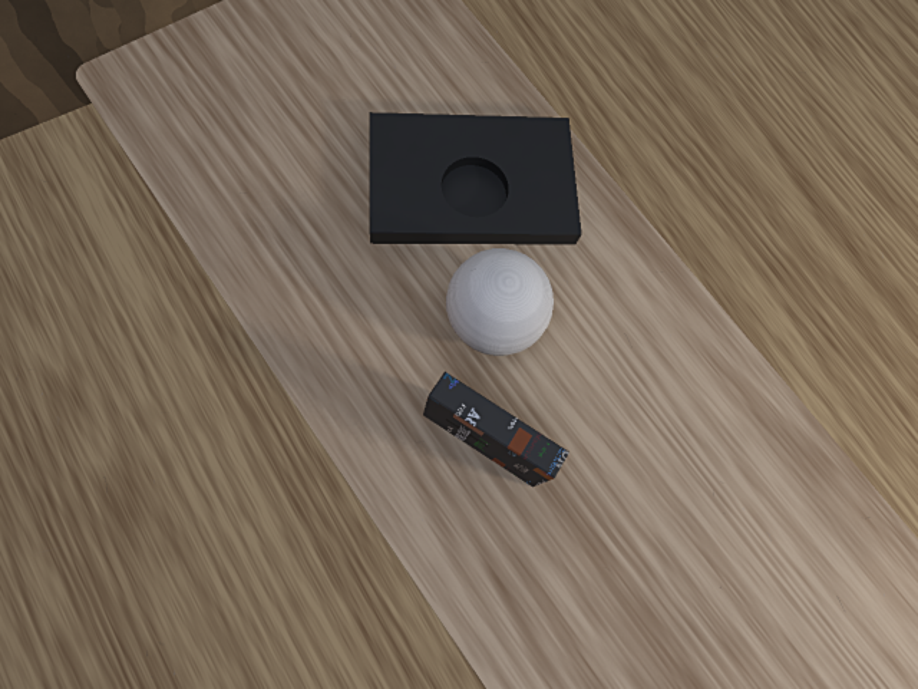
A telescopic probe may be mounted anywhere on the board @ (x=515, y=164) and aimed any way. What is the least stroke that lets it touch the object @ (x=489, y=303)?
0.022 m

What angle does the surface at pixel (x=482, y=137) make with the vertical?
90 degrees

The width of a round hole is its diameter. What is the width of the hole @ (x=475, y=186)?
0.040 m

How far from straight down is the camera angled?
18 degrees

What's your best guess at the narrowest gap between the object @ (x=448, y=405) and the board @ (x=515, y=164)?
0.090 m

